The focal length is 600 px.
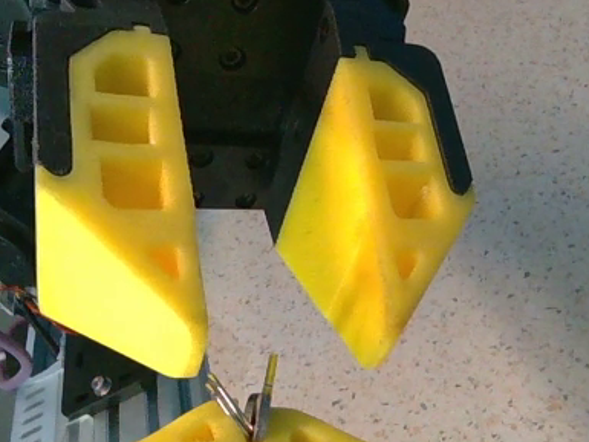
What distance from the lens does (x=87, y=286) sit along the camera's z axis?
0.098 meters

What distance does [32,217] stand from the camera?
1.153ft

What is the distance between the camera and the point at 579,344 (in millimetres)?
298

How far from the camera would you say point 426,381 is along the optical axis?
1.038 feet

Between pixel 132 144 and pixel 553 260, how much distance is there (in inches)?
11.35

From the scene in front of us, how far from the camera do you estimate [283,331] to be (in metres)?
0.378

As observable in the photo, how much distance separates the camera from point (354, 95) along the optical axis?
0.129 meters

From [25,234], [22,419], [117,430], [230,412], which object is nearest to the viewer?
[230,412]

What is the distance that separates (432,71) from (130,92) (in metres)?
0.069

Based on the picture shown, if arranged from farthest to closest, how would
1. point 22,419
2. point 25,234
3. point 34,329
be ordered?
1. point 34,329
2. point 22,419
3. point 25,234

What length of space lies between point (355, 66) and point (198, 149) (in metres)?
0.050

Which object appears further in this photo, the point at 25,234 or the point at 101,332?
the point at 25,234

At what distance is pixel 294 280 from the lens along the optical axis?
1.328 feet

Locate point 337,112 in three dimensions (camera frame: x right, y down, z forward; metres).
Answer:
(0.009, -0.024, 0.133)

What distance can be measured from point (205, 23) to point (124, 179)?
0.177 ft

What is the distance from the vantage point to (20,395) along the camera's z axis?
1.434ft

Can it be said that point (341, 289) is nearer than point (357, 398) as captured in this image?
Yes

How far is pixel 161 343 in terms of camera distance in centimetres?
9.5

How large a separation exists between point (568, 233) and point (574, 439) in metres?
0.118

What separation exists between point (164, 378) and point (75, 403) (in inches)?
2.49

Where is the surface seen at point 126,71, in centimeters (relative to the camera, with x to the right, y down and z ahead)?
(-3.3, -2.9, 11.5)

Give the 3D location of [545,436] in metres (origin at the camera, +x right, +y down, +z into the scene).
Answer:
(0.112, 0.096, 0.275)

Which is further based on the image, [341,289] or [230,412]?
[341,289]
